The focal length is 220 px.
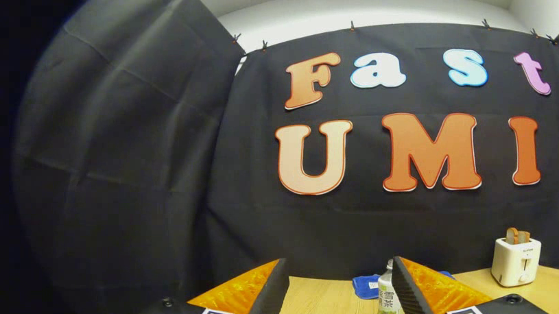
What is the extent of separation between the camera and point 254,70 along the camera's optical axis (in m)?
1.170

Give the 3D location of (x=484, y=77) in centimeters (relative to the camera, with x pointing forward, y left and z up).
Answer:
(54.7, -80.0, 40.5)

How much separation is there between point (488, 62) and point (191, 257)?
1.566m

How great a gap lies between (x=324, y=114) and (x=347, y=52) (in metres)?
0.423

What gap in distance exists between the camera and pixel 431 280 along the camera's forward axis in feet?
0.267

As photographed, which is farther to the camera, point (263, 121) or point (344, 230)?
point (263, 121)

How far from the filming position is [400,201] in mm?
592

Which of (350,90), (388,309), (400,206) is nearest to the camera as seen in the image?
(388,309)

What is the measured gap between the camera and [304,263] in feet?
2.204

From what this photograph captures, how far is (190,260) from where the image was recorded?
2.295 ft

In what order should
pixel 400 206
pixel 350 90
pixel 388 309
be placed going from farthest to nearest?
pixel 350 90, pixel 400 206, pixel 388 309

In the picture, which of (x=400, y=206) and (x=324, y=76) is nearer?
(x=400, y=206)

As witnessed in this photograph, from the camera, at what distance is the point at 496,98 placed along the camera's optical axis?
0.509 m

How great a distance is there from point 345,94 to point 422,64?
0.379 m

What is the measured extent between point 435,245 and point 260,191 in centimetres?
67.0

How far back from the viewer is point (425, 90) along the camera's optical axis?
2.173 feet

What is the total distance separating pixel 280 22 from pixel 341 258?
1.658 m

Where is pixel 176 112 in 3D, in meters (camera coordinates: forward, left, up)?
(0.810, 0.428, 0.204)

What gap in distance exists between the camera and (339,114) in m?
0.795

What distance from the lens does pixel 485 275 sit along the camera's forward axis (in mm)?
344

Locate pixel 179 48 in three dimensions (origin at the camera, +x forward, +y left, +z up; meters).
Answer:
(0.829, 0.505, 0.558)

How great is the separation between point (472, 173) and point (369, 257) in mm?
477
